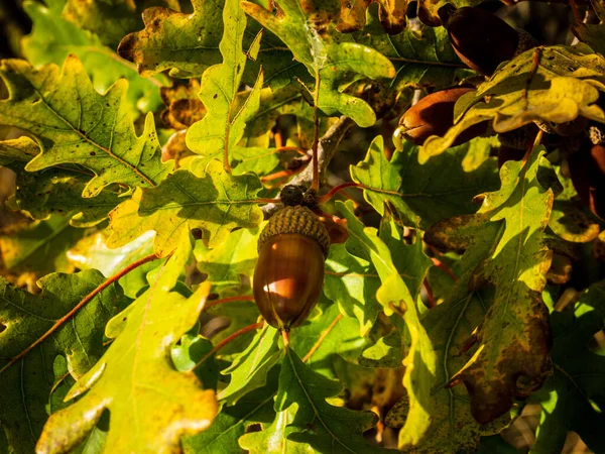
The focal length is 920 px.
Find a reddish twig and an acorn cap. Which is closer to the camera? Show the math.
Reddish twig: at (227, 341), depth ≈ 24.8 cm
Acorn cap: at (296, 225), depth ≈ 21.9 cm
Depths: 21.9 < 24.8
Answer: acorn cap
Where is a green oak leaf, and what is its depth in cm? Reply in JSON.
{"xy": [511, 282], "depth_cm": 19.8}
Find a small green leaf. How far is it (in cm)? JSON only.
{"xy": [189, 209], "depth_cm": 21.4}
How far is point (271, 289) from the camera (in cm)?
21.1
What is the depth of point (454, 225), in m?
0.220
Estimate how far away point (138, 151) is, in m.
0.219
